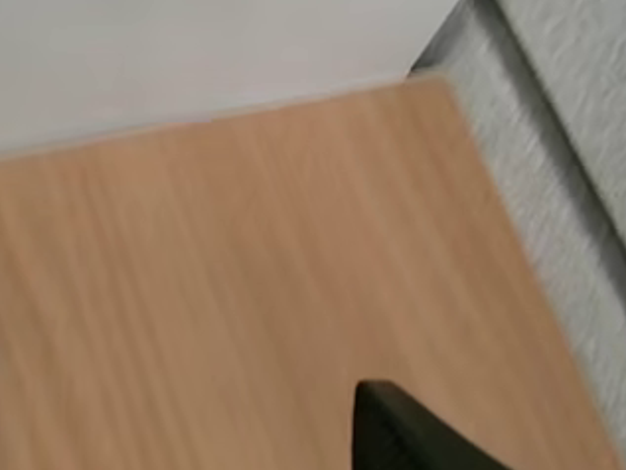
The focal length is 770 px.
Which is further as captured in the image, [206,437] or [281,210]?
[281,210]

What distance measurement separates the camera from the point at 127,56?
0.626ft

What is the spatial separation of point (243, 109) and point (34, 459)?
0.130 m

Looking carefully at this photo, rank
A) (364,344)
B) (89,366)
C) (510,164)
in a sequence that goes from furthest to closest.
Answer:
1. (510,164)
2. (364,344)
3. (89,366)

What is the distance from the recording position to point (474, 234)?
27.2 cm

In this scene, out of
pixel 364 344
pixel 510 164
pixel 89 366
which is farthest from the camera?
pixel 510 164

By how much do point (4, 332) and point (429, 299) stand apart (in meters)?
0.134

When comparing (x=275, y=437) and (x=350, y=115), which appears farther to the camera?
(x=350, y=115)

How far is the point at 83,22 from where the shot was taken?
16.9 centimetres

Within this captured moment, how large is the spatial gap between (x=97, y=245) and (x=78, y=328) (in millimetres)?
27

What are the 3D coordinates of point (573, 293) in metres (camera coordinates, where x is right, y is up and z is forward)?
(0.084, -0.019, 0.259)

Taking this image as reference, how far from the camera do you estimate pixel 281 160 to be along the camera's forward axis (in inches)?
10.31

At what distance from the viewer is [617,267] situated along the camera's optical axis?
0.252 meters

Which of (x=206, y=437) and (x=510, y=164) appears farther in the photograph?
(x=510, y=164)

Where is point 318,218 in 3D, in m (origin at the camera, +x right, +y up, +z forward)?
(0.001, 0.006, 0.258)

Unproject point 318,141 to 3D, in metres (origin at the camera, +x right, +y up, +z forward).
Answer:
(0.002, 0.033, 0.269)

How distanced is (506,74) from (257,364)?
0.123 meters

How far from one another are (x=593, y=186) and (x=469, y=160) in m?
0.046

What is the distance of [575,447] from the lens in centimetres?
25.4

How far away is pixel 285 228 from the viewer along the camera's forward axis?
253 millimetres

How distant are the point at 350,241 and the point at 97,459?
0.346 ft

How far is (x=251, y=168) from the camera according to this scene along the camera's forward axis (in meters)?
0.258

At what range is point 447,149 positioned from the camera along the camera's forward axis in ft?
0.921
